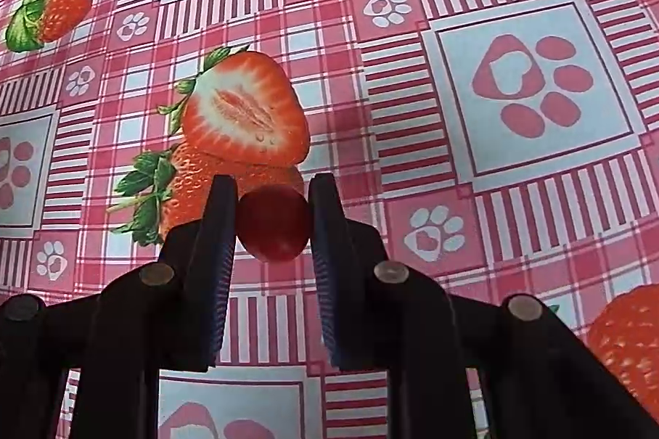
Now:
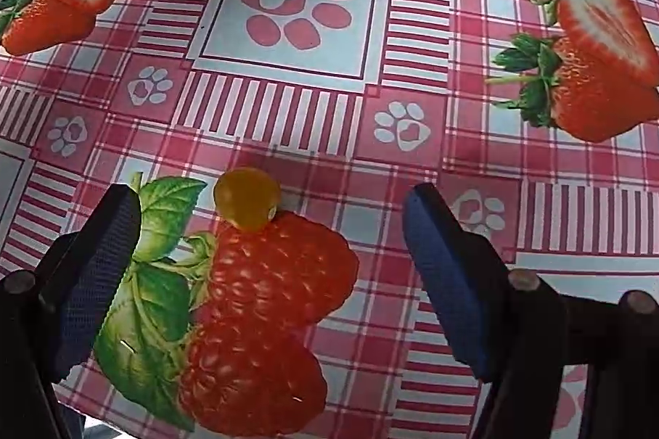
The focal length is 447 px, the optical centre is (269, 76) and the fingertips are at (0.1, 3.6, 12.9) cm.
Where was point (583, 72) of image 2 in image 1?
[195, 177]
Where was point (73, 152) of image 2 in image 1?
out of view
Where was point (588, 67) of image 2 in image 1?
[201, 171]
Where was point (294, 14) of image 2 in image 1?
[2, 181]
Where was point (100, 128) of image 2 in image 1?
out of view
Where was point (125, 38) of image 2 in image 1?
out of view
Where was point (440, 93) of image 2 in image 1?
[74, 229]
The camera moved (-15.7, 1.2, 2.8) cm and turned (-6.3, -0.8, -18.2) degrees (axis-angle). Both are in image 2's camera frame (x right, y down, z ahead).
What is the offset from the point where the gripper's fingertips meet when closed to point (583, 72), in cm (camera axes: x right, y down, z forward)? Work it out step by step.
In image 1: (195, 177)
Lens distortion: too large to triangulate
Depth by eye ≈ 14.4 cm
Right of the camera ≈ 12.3 cm
Down from the camera ≈ -0.2 cm
From the fingertips = (right, down, depth) - fingertips = (12.3, -0.2, 14.4) - (0.1, 3.6, 12.9) = (12.2, -3.8, 1.5) cm
Between the fingers? no
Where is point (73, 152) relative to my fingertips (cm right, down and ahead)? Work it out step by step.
In image 1: out of view, so can't triangulate
Depth by eye ≈ 16.4 cm
Right of the camera ≈ -7.8 cm
Down from the camera ≈ 3.0 cm
From the fingertips = (right, down, depth) - fingertips = (-7.8, 3.0, 16.4) - (0.1, 3.6, 12.9) = (-7.9, -0.6, 3.5) cm
Between the fingers? no
